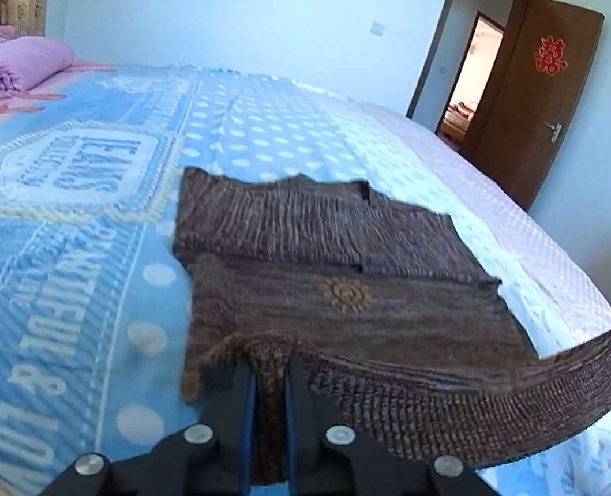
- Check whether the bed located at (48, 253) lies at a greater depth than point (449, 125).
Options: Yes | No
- No
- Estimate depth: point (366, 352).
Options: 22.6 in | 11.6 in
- 11.6 in
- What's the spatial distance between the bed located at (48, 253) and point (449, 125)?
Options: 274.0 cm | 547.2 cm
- 547.2 cm
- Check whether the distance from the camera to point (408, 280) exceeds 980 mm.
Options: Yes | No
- No
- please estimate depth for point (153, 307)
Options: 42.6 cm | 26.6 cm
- 26.6 cm
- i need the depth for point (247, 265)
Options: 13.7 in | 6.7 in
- 13.7 in
